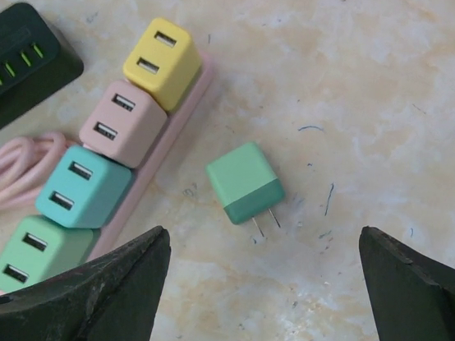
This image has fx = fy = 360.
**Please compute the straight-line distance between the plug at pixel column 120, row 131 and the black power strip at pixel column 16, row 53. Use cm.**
It comes to 12 centimetres.

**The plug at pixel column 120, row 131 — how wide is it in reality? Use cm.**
Around 4 centimetres across.

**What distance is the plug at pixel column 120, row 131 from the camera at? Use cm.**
It's roughly 19 centimetres from the lens.

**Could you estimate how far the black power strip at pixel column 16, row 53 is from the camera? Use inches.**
Somewhere near 9 inches.

